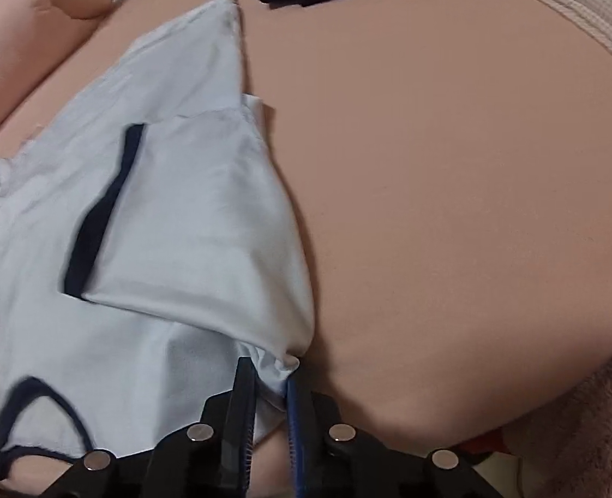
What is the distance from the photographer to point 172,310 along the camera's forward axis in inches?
4.48

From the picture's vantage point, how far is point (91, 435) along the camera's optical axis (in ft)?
0.376

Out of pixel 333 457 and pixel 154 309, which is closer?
pixel 333 457

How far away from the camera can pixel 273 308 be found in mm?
109

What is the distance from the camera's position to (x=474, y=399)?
100mm

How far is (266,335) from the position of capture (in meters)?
0.102

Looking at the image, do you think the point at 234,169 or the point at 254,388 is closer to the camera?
the point at 254,388

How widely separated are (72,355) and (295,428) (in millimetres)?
129

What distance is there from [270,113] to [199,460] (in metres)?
0.183

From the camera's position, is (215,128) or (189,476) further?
(215,128)

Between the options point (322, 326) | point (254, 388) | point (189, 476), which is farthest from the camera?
point (322, 326)

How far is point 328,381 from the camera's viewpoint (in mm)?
118

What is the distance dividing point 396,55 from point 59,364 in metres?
0.271

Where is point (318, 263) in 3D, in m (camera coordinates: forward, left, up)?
(0.142, -0.005, -0.006)

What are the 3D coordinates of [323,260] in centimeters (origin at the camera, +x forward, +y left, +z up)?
(14.2, -0.7, -0.5)

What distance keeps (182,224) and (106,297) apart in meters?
0.048

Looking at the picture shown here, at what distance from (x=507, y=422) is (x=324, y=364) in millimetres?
75

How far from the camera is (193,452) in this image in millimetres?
60

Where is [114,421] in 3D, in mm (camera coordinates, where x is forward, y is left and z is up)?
(114, 82, -74)

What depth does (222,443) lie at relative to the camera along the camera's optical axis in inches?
2.61

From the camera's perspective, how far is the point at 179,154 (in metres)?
0.161

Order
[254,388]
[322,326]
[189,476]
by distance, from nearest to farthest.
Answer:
1. [189,476]
2. [254,388]
3. [322,326]
